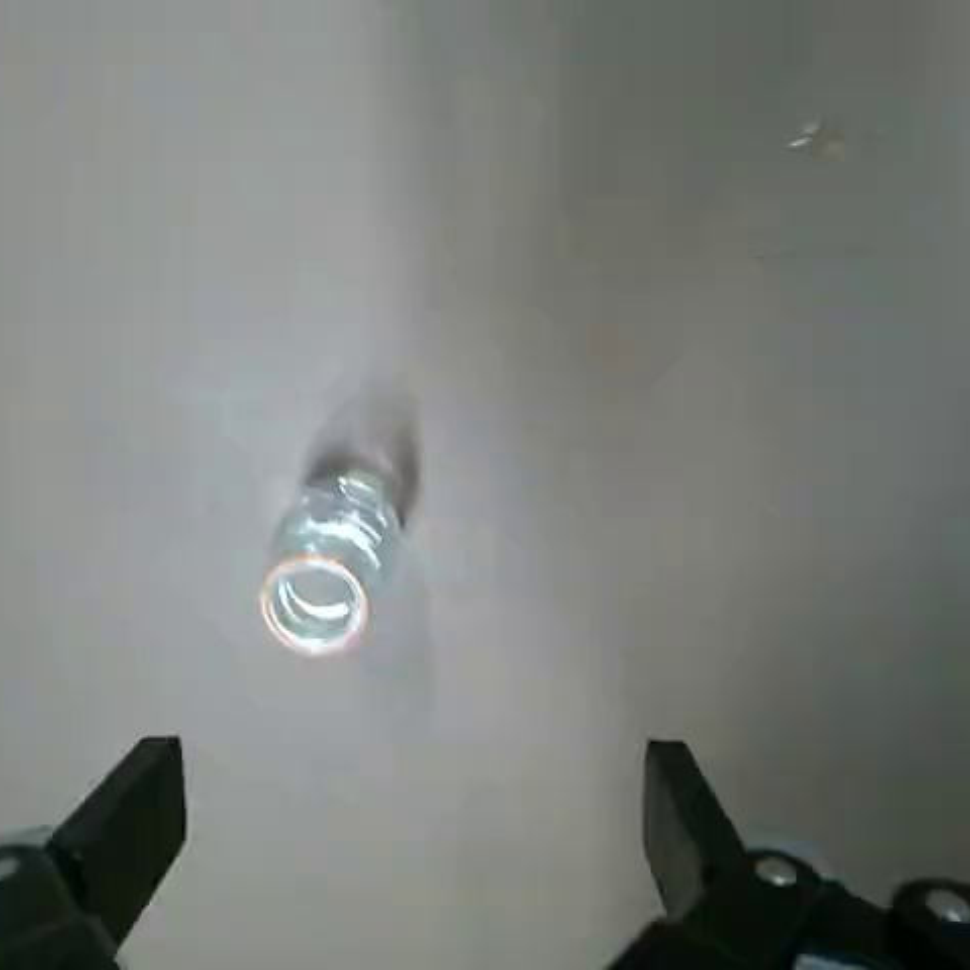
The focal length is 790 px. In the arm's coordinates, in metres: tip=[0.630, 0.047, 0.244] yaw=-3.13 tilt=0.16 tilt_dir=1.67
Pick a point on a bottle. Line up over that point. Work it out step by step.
Bottle: pixel (338, 540)
Spot straight below the gripper: (445, 459)
Offset right in the image ≈ -0.045 m
Offset up in the image ≈ -0.021 m
Image right, in the arm's axes = (cos(yaw), sin(yaw)) = (cos(-3.13), sin(-3.13)) = (-1.000, -0.012)
Image up, in the arm's axes = (-sin(yaw), cos(yaw)) = (0.012, -1.000)
Move = offset right · image right + offset up · image up = -0.045 · (-1.000, -0.012) + (-0.021) · (0.012, -1.000) = (0.045, 0.022) m
Goal = tip + move = (0.630, 0.047) + (0.045, 0.022) = (0.675, 0.069) m
Length of the move = √(0.045² + 0.022²) = 0.050 m
Lined up to begin with (within 0.02 m)? 0.050 ≥ 0.02, so no
